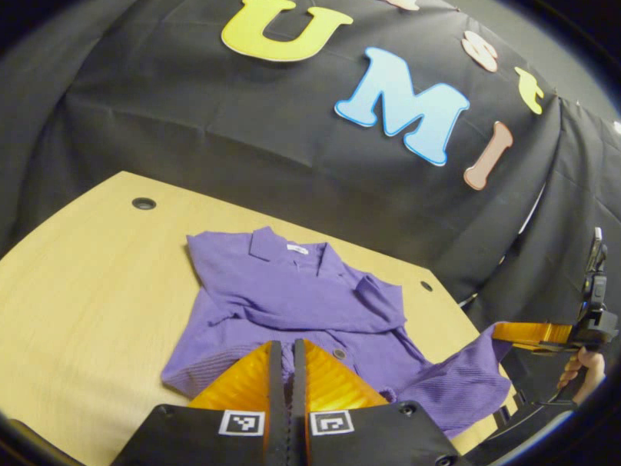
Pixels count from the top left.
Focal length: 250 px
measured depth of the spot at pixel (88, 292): 22 centimeters.
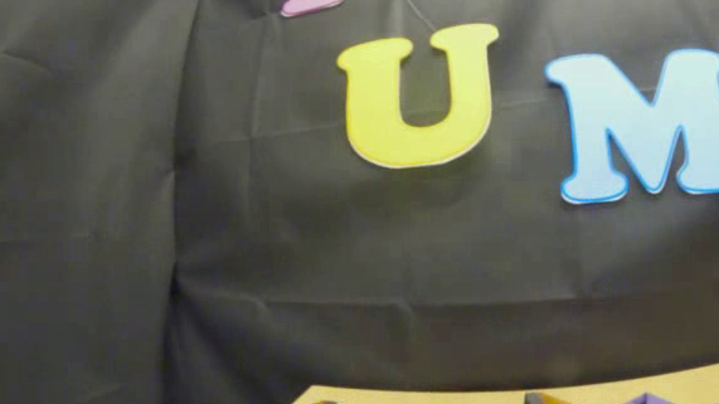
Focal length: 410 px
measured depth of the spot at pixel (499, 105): 72 centimeters.
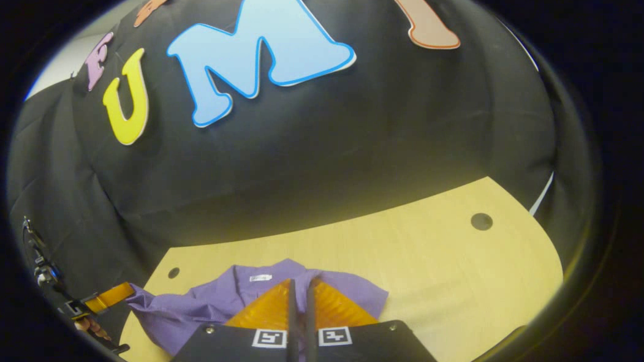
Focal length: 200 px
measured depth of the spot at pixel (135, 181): 43 centimeters.
